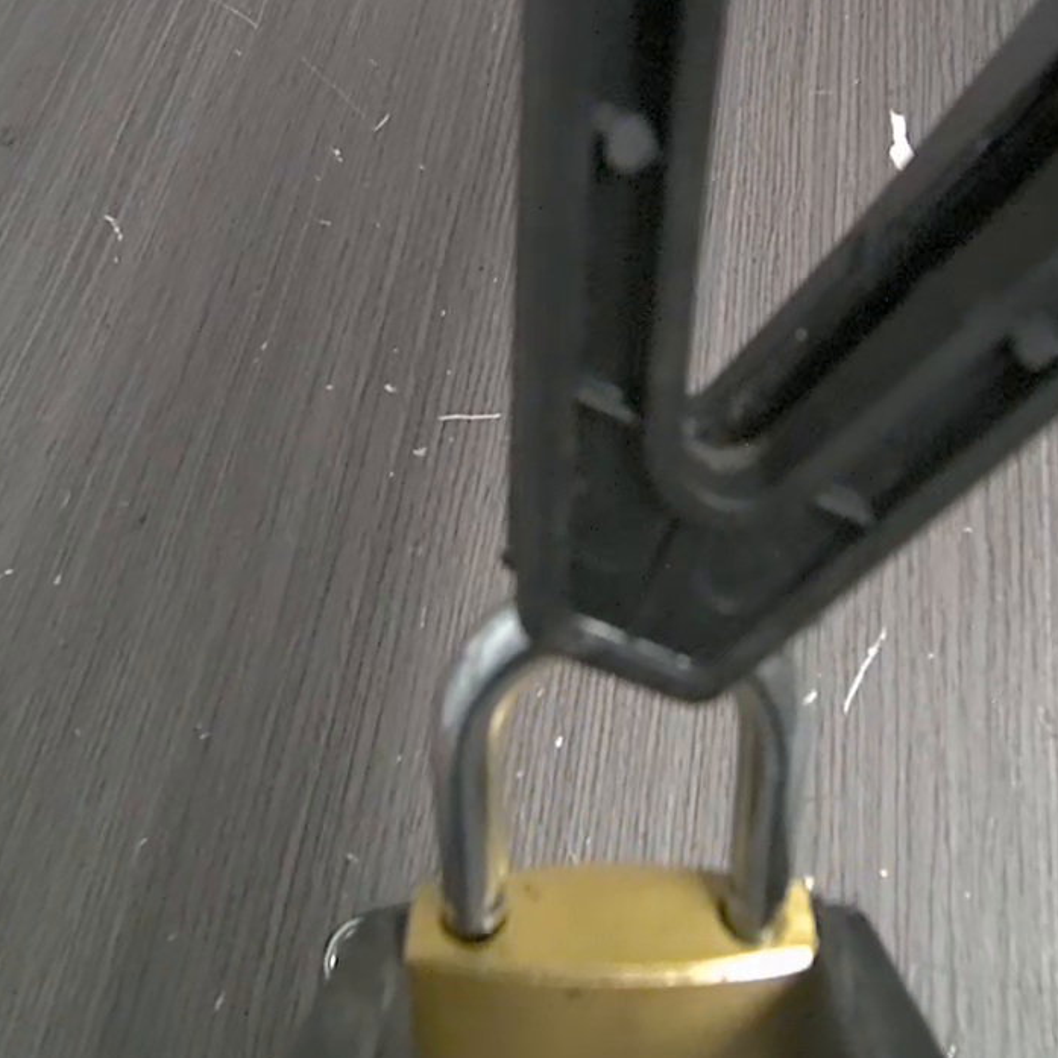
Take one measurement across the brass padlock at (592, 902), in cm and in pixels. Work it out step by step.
Real span ~ 3.3 cm
Edge pixels: (435, 884), (815, 929)
Span in pixels = sqrt((815 - 435)**2 + (929 - 884)**2) = 383 px
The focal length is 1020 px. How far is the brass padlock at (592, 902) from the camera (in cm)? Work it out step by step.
Depth = focal length * real span / span in pixels = 1020 * 3.3 / 383 = 8.8 cm
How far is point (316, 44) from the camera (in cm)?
35.6
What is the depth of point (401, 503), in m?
0.269
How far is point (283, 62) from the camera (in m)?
0.353
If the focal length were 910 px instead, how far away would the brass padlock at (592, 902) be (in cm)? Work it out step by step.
Depth = focal length * real span / span in pixels = 910 * 3.3 / 383 = 7.8 cm
